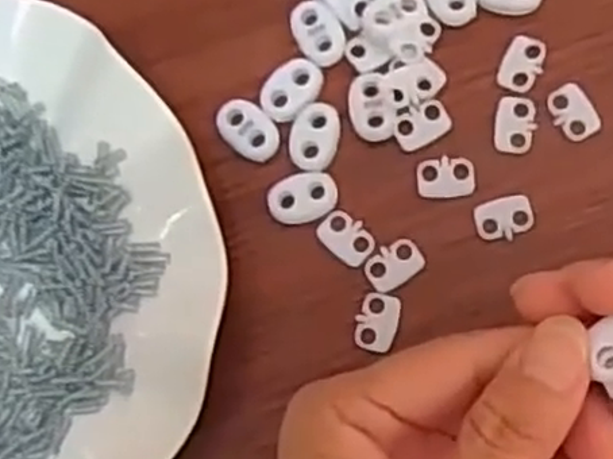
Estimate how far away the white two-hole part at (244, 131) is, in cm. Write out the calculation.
Opposite edges: (223, 105), (273, 156)
Actual size ≈ 2.4 cm
Size in the image = √((273 − 223)² + (156 − 105)²) = 71 px
Focal length ≈ 930 px
Distance = focal length × actual size ÷ size in the image = 930 × 2.4 ÷ 71 = 31.4 cm
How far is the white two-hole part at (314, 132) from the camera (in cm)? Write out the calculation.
Opposite edges: (316, 102), (316, 171)
Actual size ≈ 2.3 cm
Size in the image = 171 − 102 = 69 px
Distance = focal length × actual size ÷ size in the image = 930 × 2.3 ÷ 69 = 31.0 cm
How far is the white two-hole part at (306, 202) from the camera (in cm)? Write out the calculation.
Opposite edges: (266, 199), (338, 199)
Actual size ≈ 2.3 cm
Size in the image = 338 − 266 = 72 px
Distance = focal length × actual size ÷ size in the image = 930 × 2.3 ÷ 72 = 29.7 cm
